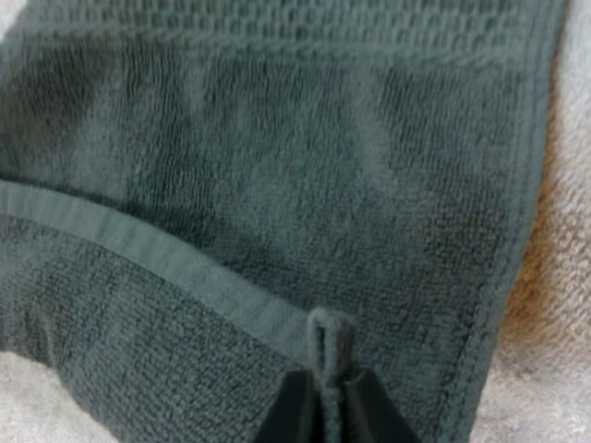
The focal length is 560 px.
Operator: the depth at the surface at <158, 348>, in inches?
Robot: The surface at <158, 348> appears at a camera distance of 5.8 inches.
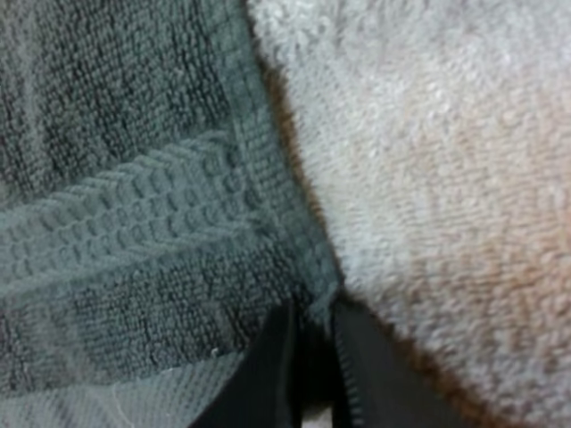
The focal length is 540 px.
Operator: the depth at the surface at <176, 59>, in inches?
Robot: The surface at <176, 59> appears at a camera distance of 5.0 inches.
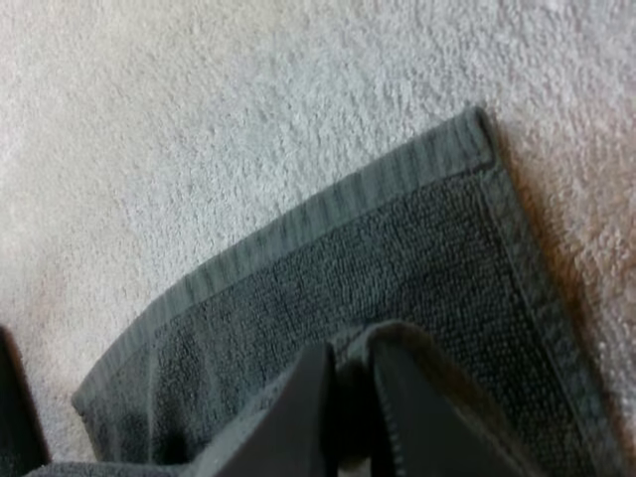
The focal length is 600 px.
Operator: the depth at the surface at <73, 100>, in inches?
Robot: The surface at <73, 100> appears at a camera distance of 12.2 inches.
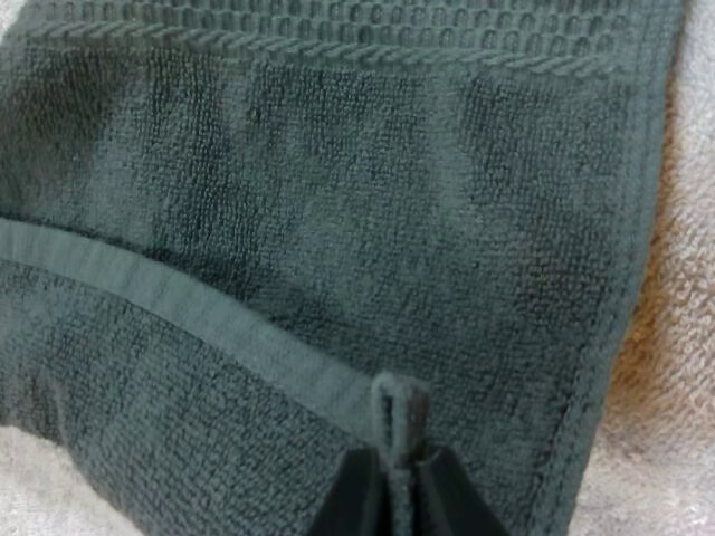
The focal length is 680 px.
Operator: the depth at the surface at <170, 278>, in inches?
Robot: The surface at <170, 278> appears at a camera distance of 6.4 inches.
